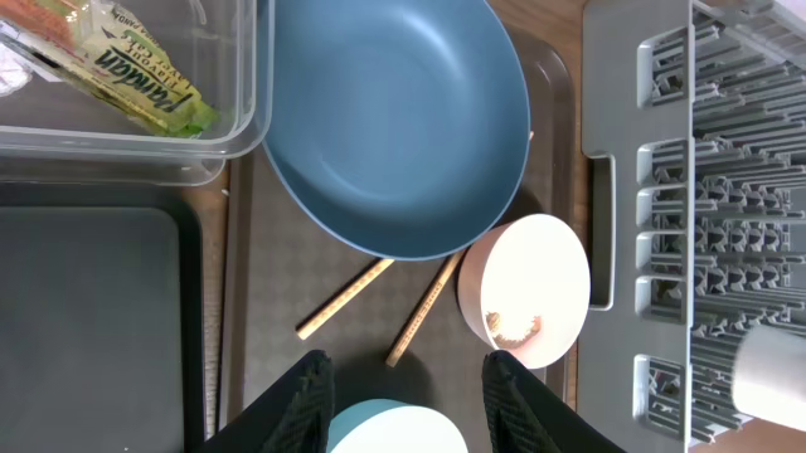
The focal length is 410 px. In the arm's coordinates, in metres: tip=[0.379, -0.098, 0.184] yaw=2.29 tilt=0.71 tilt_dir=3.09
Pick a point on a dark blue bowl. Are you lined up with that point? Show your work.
Dark blue bowl: at (398, 137)
Where the gripper would land, going straight down: (251, 288)
Offset right in the image ≈ 0.103 m
Offset up in the image ≈ 0.108 m
Image right, in the arm's axes = (cos(yaw), sin(yaw)) = (cos(2.29), sin(2.29)) = (-0.659, 0.752)
Image up, in the arm's axes = (-sin(yaw), cos(yaw)) = (-0.752, -0.659)
Move = offset right × image right + offset up × image up = 0.103 × (-0.659, 0.752) + 0.108 × (-0.752, -0.659) = (-0.149, 0.006) m
New position = tip + move = (0.379, -0.098) + (-0.149, 0.006) = (0.230, -0.092) m
Length of the move = √((-0.149)² + 0.006²) = 0.149 m
Lined up (within 0.02 m)? 0.149 ≥ 0.02, so no
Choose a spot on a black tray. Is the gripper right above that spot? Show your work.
Black tray: at (102, 365)
Where the gripper would land, going straight down: (251, 288)
Offset right in the image ≈ -0.075 m
Offset up in the image ≈ -0.038 m
Image right, in the arm's axes = (cos(yaw), sin(yaw)) = (cos(2.29), sin(2.29)) = (-0.659, 0.752)
Image up, in the arm's axes = (-sin(yaw), cos(yaw)) = (-0.752, -0.659)
Move = offset right × image right + offset up × image up = -0.075 × (-0.659, 0.752) + (-0.038) × (-0.752, -0.659) = (0.078, -0.031) m
New position = tip + move = (0.379, -0.098) + (0.078, -0.031) = (0.457, -0.129) m
Length of the move = √(0.078² + (-0.031)²) = 0.084 m
Lined up (within 0.02 m)? 0.084 ≥ 0.02, so no
